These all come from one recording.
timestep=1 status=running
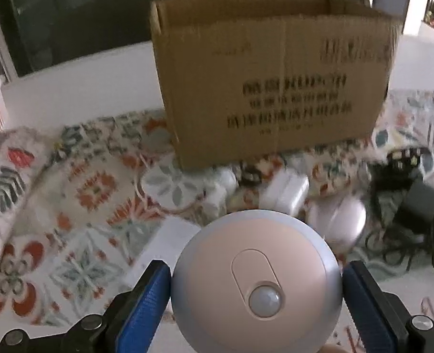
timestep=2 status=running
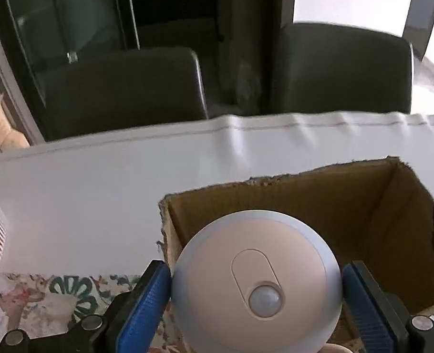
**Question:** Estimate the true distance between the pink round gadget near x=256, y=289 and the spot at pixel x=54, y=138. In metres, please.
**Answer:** ~0.653 meters

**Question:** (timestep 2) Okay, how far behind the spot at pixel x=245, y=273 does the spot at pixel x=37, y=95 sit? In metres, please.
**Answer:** My estimate is 1.356 meters.

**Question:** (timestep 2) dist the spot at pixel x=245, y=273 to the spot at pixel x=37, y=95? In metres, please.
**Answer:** Around 1.812 meters, point to point.

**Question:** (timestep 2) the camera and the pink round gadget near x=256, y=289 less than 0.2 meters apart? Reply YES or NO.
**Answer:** YES

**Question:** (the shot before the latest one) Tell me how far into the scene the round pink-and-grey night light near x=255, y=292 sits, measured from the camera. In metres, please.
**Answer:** 0.097 meters, roughly.

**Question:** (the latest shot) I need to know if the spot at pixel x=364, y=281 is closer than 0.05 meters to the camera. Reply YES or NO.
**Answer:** NO

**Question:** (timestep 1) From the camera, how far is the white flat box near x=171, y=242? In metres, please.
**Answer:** It's about 0.236 meters away.

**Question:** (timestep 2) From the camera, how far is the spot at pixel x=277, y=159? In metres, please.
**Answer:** Maybe 0.469 meters.

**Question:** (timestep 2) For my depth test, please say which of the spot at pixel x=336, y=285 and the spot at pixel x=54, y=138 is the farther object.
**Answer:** That would be the spot at pixel x=54, y=138.

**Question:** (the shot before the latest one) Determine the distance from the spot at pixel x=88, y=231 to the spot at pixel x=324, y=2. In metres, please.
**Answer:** They're about 0.394 meters apart.

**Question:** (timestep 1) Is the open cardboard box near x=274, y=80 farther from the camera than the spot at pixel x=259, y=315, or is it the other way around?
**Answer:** The open cardboard box near x=274, y=80 is the farther one.

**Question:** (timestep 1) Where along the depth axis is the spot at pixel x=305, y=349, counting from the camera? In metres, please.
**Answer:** About 0.092 meters.

